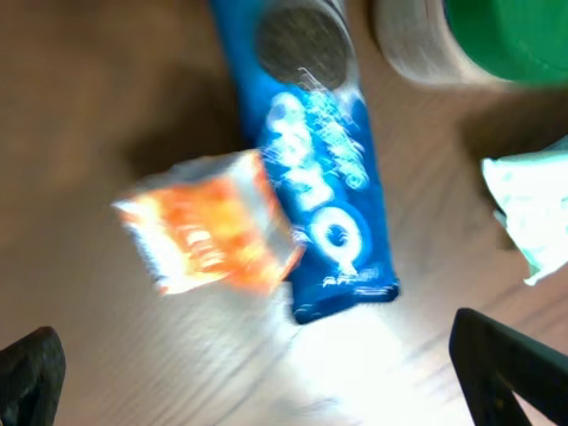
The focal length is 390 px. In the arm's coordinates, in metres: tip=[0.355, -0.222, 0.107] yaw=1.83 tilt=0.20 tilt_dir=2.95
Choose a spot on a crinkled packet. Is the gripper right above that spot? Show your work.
Crinkled packet: pixel (200, 214)
Going straight down, the gripper lands at: (230, 242)
Error right in the image ≈ -0.014 m
Error up in the image ≈ 0.014 m
Image right, in the arm's axes = (cos(yaw), sin(yaw)) = (cos(1.83), sin(1.83)) = (-0.256, 0.967)
Image up, in the arm's axes = (-sin(yaw), cos(yaw)) = (-0.967, -0.256)
Move = error right × image right + error up × image up = -0.014 × (-0.256, 0.967) + 0.014 × (-0.967, -0.256) = (-0.010, -0.017) m
Goal = tip + move = (0.355, -0.222) + (-0.010, -0.017) = (0.345, -0.239) m
Length of the move = √((-0.010)² + (-0.017)²) = 0.01972 m
Lined up (within 0.02 m)? 0.01972 < 0.02, so yes
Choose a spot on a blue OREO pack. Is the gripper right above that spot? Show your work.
Blue OREO pack: pixel (285, 37)
Going straight down, the gripper lands at: (230, 242)
Error right in the image ≈ 0.024 m
Error up in the image ≈ 0.091 m
Image right, in the arm's axes = (cos(yaw), sin(yaw)) = (cos(1.83), sin(1.83)) = (-0.256, 0.967)
Image up, in the arm's axes = (-sin(yaw), cos(yaw)) = (-0.967, -0.256)
Move = error right × image right + error up × image up = 0.024 × (-0.256, 0.967) + 0.091 × (-0.967, -0.256) = (-0.094, 0.000) m
Goal = tip + move = (0.355, -0.222) + (-0.094, 0.000) = (0.261, -0.222) m
Length of the move = √((-0.094)² + 0.000²) = 0.094 m
Lined up (within 0.02 m)? 0.094 ≥ 0.02, so no
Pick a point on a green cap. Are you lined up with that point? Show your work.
Green cap: pixel (540, 42)
Going straight down, the gripper lands at: (230, 242)
Error right in the image ≈ 0.097 m
Error up in the image ≈ 0.081 m
Image right, in the arm's axes = (cos(yaw), sin(yaw)) = (cos(1.83), sin(1.83)) = (-0.256, 0.967)
Image up, in the arm's axes = (-sin(yaw), cos(yaw)) = (-0.967, -0.256)
Move = error right × image right + error up × image up = 0.097 × (-0.256, 0.967) + 0.081 × (-0.967, -0.256) = (-0.103, 0.073) m
Goal = tip + move = (0.355, -0.222) + (-0.103, 0.073) = (0.252, -0.149) m
Length of the move = √((-0.103)² + 0.073²) = 0.126 m
Lined up (within 0.02 m)? 0.126 ≥ 0.02, so no
